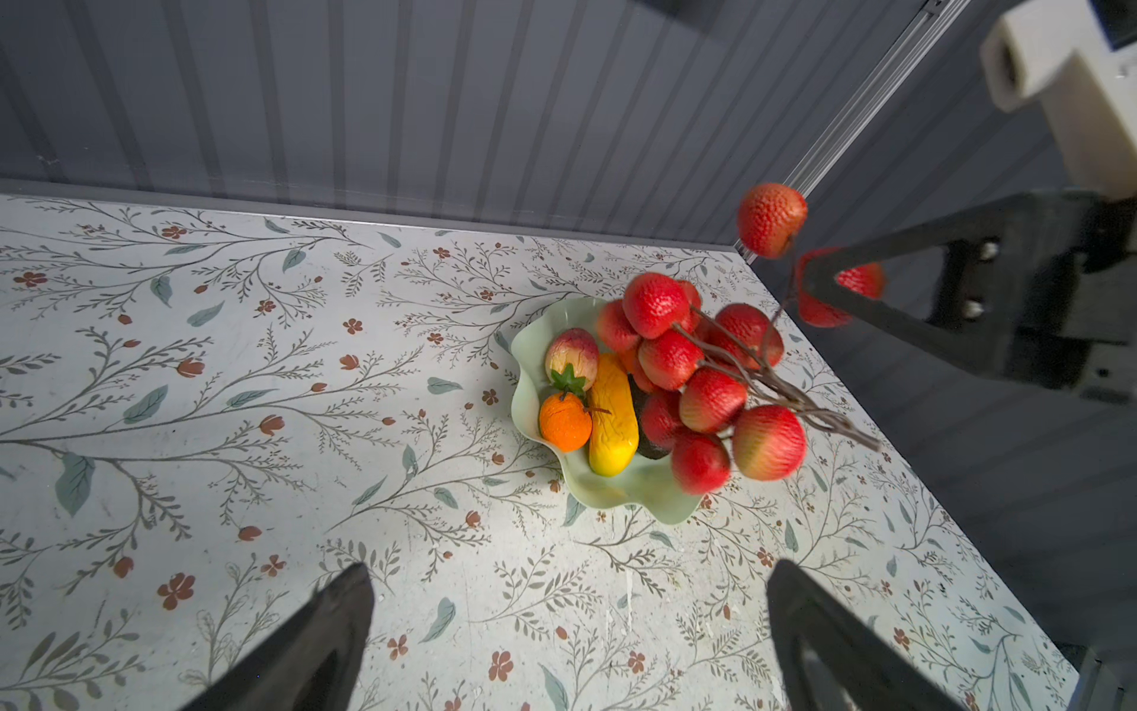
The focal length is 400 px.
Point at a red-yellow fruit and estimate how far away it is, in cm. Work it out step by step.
Pixel: (712, 401)
Opposite edges: (698, 431), (725, 374)
Span in pixels = √((725 - 698)² + (431 - 374)²) = 63 px
Real span ≈ 3.7 cm
Distance = focal length × real span / span in pixels = 400 × 3.7 / 63 = 23.5 cm
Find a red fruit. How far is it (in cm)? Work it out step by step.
Pixel: (771, 211)
Opposite edges: (741, 202), (796, 234)
Span in pixels = √((796 - 741)² + (234 - 202)²) = 64 px
Real span ≈ 3.4 cm
Distance = focal length × real span / span in pixels = 400 × 3.4 / 64 = 21.2 cm
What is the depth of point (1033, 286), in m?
0.150
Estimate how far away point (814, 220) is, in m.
0.758
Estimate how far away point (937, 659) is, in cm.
40.9
